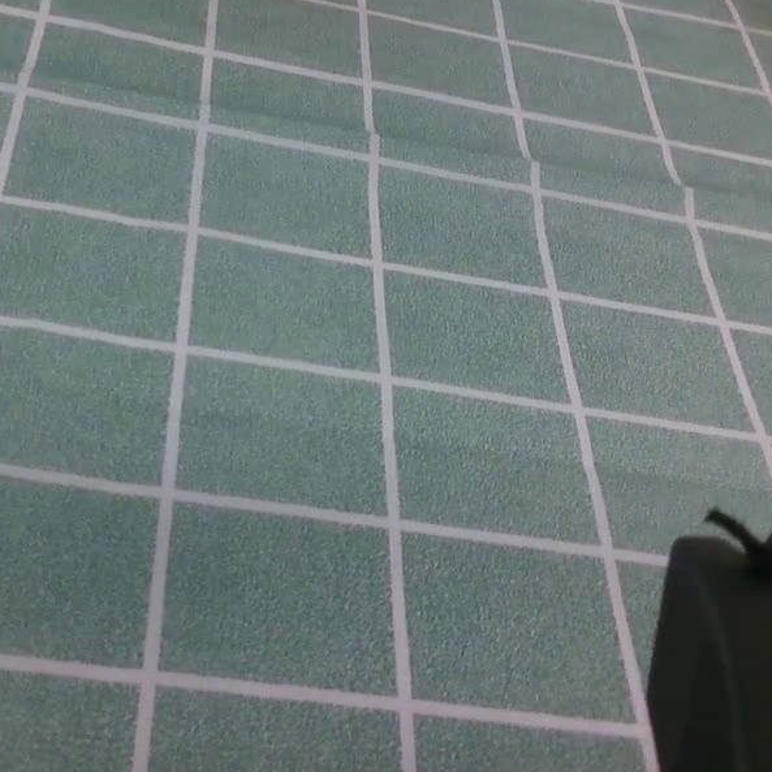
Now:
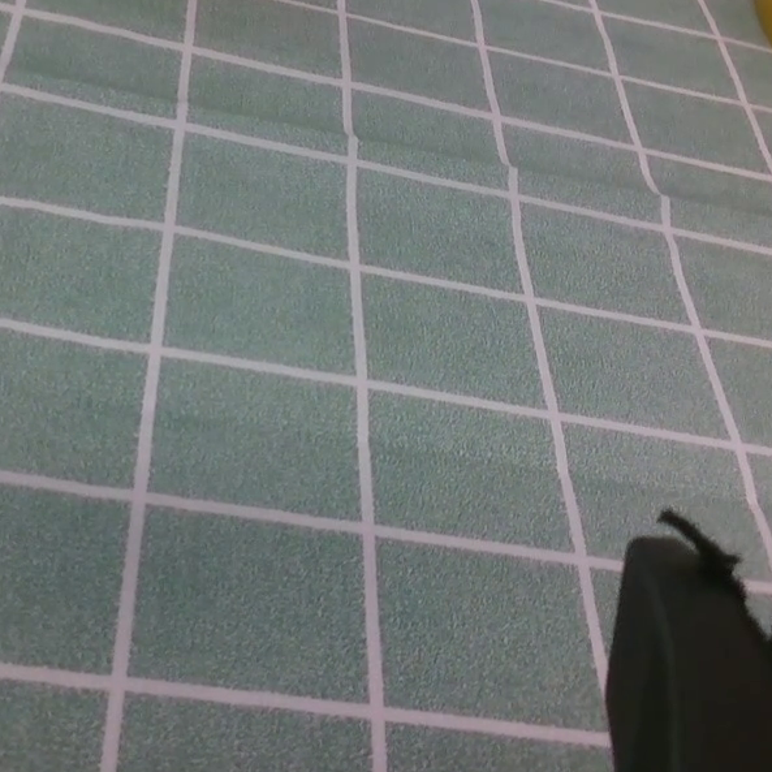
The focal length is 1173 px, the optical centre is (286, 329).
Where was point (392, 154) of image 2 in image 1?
[414, 151]
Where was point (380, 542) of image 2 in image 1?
[406, 536]
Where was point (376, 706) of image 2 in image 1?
[405, 698]
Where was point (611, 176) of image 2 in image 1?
[634, 168]
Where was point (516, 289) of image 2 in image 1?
[539, 284]
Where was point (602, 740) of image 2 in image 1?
[635, 732]
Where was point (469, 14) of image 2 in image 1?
[490, 10]
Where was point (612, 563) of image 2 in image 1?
[639, 555]
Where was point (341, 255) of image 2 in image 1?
[364, 253]
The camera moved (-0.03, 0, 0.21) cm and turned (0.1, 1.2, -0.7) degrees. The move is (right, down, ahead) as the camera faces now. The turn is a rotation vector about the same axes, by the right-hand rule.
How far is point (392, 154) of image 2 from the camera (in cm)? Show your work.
Same point in image 1: (414, 151)
Lens distortion: small
Corrected for the turn = (414, 151) rotated by (-0.1, -1.2, 0.7) degrees = (391, 155)
Shift in x = 391 - 392 = -1 px, too small to triangulate
Depth: about 32.8 cm
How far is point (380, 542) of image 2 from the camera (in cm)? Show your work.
Same point in image 1: (406, 536)
Lens distortion: small
Corrected for the turn = (406, 536) rotated by (-0.1, -1.2, 0.7) degrees = (379, 539)
Shift in y = 539 - 542 = -3 px, too small to triangulate
Depth: about 23.8 cm
